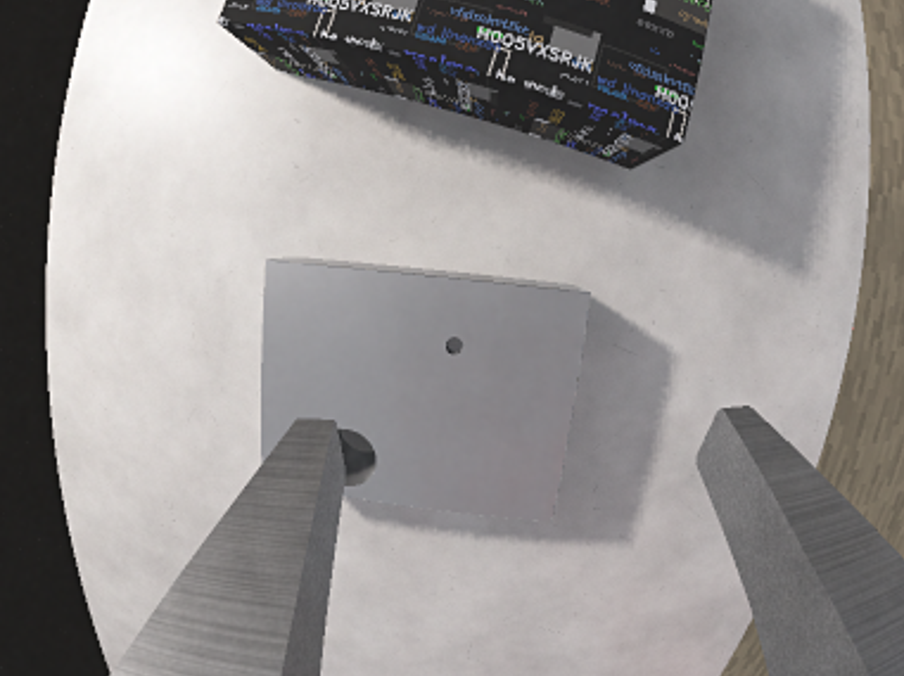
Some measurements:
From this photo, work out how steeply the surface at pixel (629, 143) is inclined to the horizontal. 90 deg
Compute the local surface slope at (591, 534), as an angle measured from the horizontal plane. 0 deg
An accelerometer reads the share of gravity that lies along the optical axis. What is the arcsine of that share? 79 deg
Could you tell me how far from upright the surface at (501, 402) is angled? 90 deg
